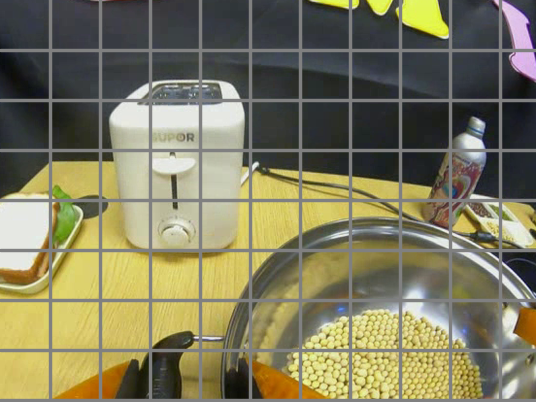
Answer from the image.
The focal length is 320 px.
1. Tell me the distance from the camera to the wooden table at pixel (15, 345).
That's 6.3 in.
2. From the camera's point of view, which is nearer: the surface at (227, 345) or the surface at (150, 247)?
The surface at (227, 345) sits closer.
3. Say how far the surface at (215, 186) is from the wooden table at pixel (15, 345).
Close to 9.2 in.
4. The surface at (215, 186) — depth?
The camera is 10.3 in from the surface at (215, 186).
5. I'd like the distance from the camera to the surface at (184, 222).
Roughly 10.6 in from the viewpoint.
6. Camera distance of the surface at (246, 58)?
The surface at (246, 58) sits about 19.1 in away.
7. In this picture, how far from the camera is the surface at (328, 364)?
Somewhere near 7.7 in.
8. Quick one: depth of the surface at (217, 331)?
It's 8.9 in away.
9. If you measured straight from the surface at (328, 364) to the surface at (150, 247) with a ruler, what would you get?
I'd say 8.0 in.
